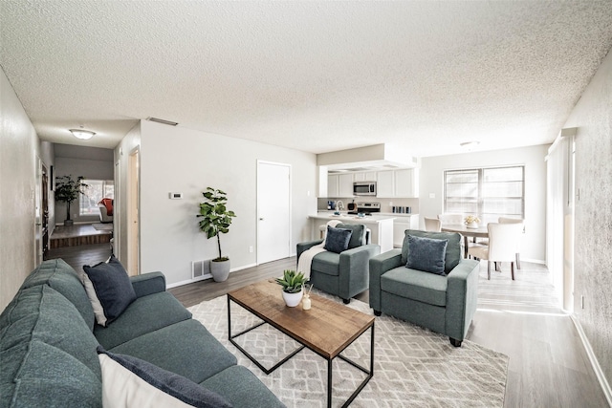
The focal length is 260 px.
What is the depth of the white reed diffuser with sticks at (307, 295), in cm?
212.5
